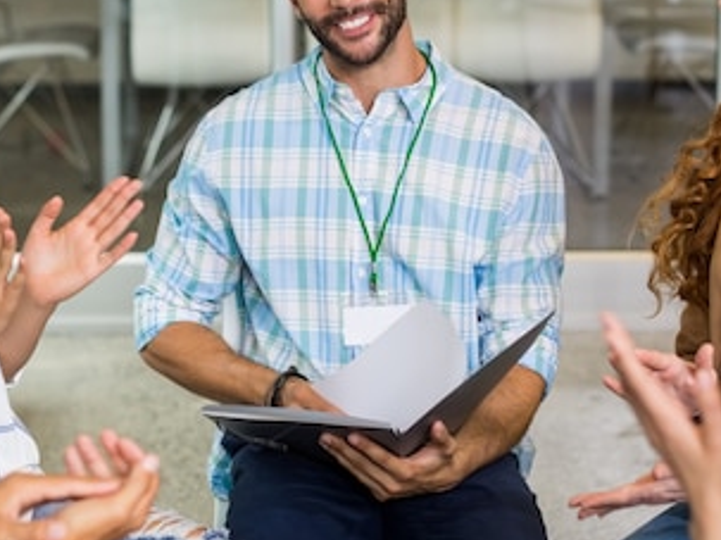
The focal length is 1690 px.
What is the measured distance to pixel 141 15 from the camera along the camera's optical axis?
5.02m

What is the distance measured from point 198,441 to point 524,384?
1766 mm

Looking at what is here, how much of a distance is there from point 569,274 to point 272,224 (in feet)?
8.45

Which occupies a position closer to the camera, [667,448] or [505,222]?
[667,448]

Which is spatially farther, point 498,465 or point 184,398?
point 184,398

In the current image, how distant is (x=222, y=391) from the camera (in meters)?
2.61

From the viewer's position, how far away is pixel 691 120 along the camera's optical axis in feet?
17.3

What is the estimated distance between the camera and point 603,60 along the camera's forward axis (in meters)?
5.19

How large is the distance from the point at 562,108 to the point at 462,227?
264cm

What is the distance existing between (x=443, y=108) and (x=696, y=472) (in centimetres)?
139

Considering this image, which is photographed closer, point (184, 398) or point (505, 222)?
point (505, 222)

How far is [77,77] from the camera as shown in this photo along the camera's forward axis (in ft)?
16.9

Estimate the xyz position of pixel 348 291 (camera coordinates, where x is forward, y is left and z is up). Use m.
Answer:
(2.69, 0.02, -0.03)

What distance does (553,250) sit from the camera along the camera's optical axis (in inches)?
107

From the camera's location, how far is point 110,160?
5237 millimetres

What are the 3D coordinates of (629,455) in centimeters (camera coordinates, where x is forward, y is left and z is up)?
(406, -65, -45)

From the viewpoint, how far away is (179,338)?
2.70m

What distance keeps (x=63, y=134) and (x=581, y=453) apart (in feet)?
6.68

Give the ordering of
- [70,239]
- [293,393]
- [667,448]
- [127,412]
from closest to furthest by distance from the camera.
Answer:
1. [667,448]
2. [70,239]
3. [293,393]
4. [127,412]

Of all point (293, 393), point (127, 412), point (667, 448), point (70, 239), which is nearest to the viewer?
point (667, 448)

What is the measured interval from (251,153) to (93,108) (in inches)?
101

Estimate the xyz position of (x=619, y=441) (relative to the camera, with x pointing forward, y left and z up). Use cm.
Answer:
(416, -64, -42)

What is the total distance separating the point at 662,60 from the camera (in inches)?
204
